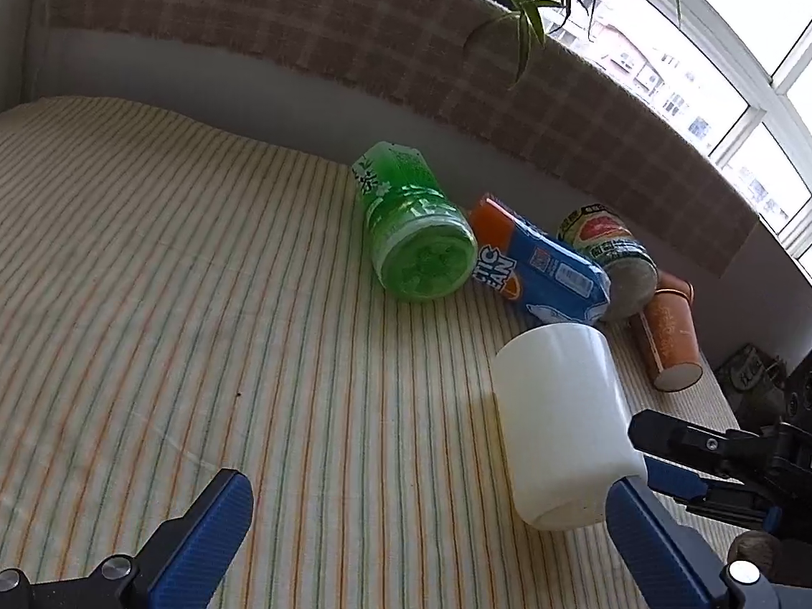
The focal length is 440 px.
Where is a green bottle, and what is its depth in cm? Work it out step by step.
Position in the image: (421, 237)
Edge pixels: (368, 229), (457, 209)
Size in the image = √((457 − 368)² + (229 − 209)²) = 91 px
Real size ≈ 5.6 cm
Depth = focal length × real size / size in the image = 440 × 5.6 / 91 = 27.1 cm
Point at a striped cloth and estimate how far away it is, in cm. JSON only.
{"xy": [110, 302], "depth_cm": 17.8}
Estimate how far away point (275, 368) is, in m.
0.208
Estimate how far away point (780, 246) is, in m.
0.534
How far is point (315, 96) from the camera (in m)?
0.351
